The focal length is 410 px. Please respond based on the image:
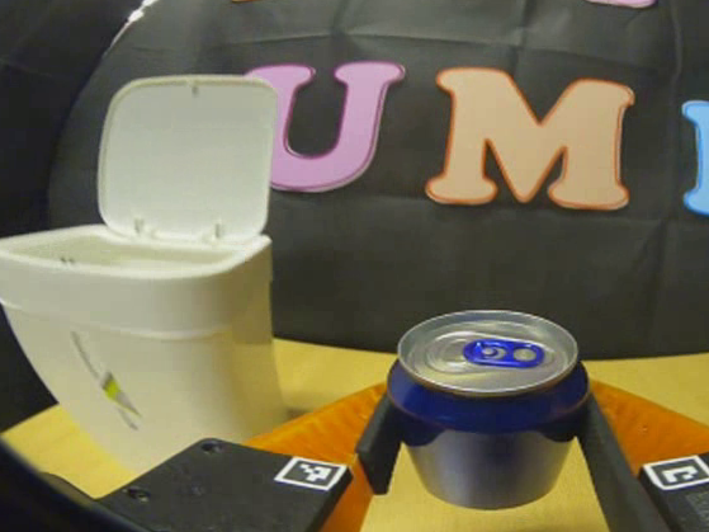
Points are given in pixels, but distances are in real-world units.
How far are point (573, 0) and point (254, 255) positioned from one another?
0.741 metres

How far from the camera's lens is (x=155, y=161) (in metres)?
0.363

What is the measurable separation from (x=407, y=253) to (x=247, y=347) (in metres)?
0.449

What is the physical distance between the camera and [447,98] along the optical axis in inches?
23.41

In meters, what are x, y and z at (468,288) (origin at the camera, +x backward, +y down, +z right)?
(-0.669, 0.046, 0.195)

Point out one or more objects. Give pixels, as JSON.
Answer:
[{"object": "white garbage bin", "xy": [143, 321]}]

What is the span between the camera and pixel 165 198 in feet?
1.233

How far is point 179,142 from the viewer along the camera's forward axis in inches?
14.06

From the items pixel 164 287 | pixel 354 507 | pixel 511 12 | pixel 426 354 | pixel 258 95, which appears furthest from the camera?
pixel 511 12

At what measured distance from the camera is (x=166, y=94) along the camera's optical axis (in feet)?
1.115

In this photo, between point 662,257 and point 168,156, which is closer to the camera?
point 168,156

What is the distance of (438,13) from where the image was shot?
1.905 feet

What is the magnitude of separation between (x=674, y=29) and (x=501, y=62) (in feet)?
1.219

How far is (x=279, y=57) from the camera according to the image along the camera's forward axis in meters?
0.672

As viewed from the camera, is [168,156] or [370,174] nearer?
[168,156]

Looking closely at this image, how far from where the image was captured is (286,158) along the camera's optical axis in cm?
70.1

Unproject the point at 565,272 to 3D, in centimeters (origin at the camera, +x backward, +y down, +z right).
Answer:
(-61.5, 1.8, 35.6)

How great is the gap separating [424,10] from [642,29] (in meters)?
0.421
